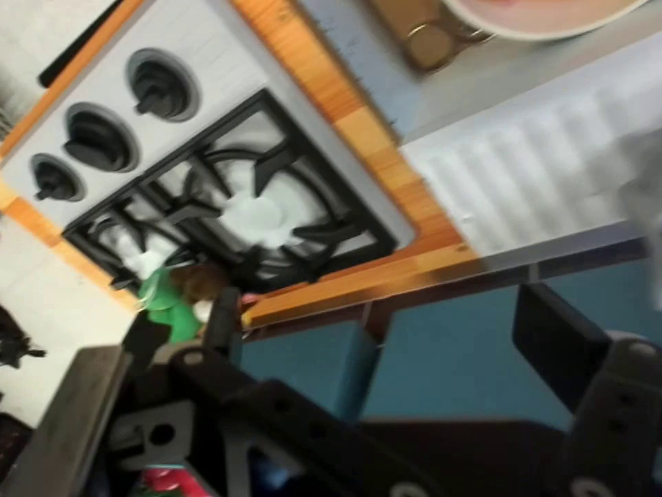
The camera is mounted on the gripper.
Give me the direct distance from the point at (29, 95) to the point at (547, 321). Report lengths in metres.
1.309m
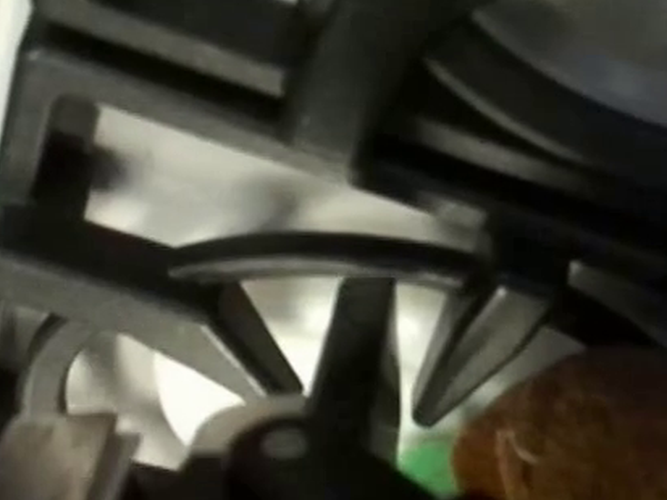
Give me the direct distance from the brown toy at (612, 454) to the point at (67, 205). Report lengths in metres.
0.082m
